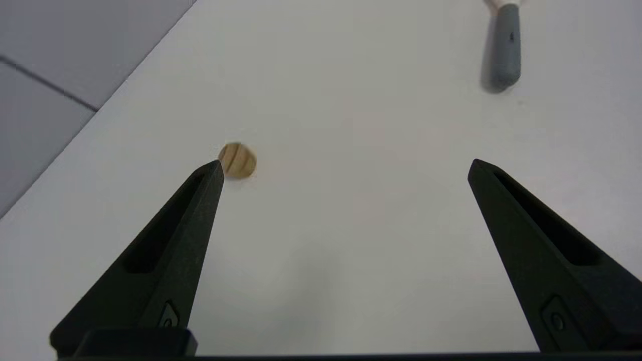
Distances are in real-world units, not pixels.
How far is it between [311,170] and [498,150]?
17.7 cm

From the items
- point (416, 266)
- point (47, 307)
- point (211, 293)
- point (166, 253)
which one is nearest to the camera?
point (166, 253)

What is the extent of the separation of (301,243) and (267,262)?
38mm

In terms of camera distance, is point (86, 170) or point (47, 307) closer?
point (47, 307)

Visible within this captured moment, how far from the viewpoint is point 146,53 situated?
1.300 feet

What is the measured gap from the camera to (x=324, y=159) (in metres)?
0.33

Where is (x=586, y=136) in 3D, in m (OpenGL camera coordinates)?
(0.234, 0.044, -0.287)

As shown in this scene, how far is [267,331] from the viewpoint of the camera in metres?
0.29

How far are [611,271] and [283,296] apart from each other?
0.26m

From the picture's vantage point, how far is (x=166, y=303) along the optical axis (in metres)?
0.07

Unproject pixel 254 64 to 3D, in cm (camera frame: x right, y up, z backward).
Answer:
(-8.2, 13.8, -36.9)

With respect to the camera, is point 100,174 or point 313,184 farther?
point 100,174

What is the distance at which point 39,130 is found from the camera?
1.148ft

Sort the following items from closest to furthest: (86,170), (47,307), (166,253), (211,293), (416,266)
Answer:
1. (166,253)
2. (416,266)
3. (211,293)
4. (47,307)
5. (86,170)

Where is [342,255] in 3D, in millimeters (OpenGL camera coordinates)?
(16, -65, -298)

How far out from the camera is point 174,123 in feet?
1.20

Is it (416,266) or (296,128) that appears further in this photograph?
(296,128)

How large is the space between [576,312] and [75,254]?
42.7 cm

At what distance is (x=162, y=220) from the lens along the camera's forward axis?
8.9cm

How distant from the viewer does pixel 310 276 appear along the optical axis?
11.73 inches

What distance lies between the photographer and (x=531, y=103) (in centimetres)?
30.3

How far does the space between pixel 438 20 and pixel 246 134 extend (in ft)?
0.78

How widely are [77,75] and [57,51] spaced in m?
0.03
